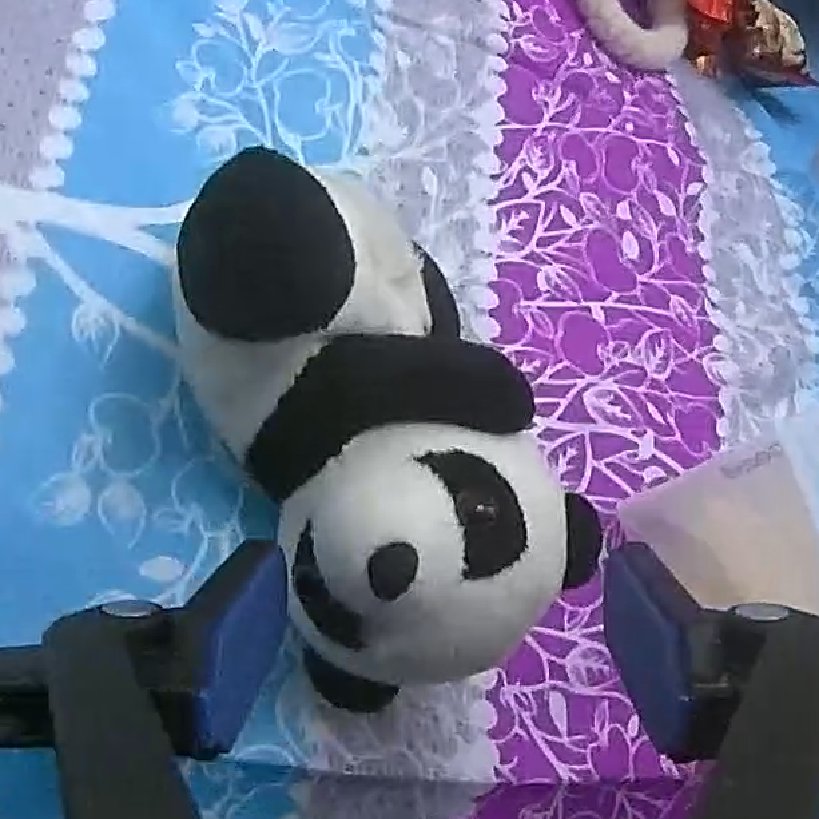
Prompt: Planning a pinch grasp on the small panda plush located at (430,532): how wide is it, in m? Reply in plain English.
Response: I'd say 0.046 m.

